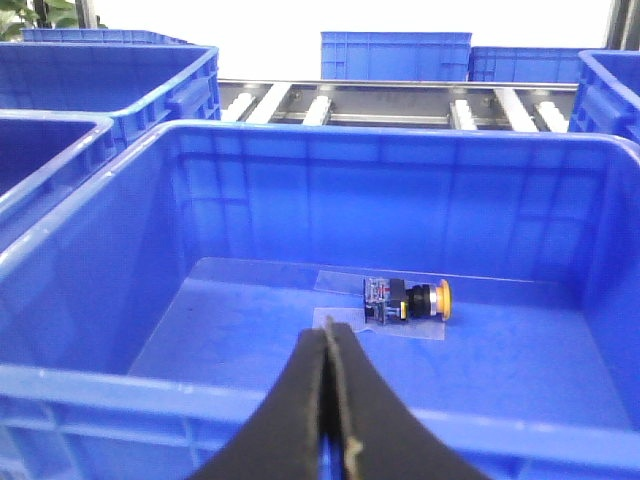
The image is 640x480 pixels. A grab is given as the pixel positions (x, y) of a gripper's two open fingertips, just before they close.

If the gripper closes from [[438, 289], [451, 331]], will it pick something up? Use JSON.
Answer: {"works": true}

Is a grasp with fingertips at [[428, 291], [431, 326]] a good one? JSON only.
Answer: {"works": true}

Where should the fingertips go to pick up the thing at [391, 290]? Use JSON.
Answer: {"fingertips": [[359, 310], [454, 314]]}

